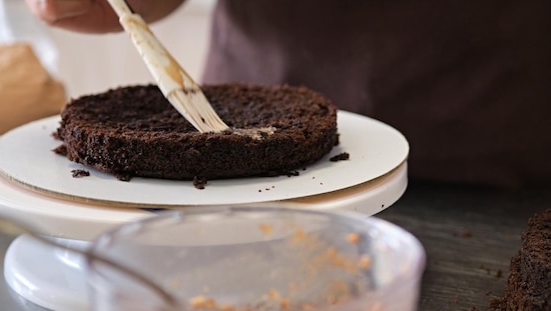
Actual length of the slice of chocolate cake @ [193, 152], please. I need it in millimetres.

177mm

